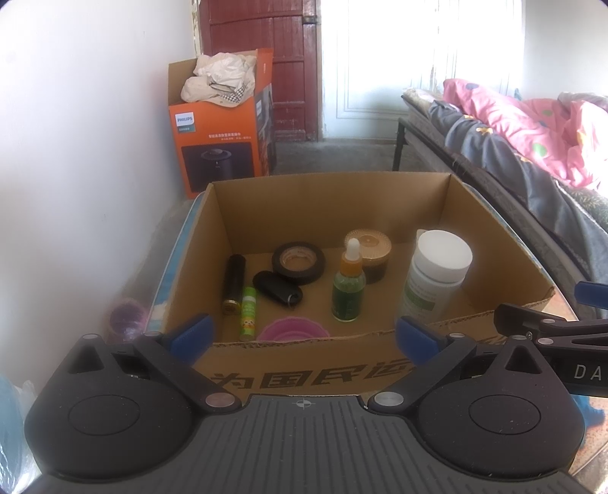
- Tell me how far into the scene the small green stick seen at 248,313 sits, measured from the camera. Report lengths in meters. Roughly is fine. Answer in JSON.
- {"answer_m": 0.28}
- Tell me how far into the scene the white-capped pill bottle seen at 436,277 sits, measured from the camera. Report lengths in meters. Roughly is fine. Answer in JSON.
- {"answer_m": 0.21}
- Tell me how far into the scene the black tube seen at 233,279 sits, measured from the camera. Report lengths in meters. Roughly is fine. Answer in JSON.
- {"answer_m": 0.31}
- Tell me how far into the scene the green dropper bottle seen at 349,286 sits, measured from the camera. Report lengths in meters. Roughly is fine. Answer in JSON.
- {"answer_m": 0.26}
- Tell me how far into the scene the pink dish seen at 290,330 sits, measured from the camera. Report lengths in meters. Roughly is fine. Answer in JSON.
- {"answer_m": 0.26}
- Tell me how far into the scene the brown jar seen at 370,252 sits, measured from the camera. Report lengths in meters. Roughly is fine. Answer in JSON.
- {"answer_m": 0.31}
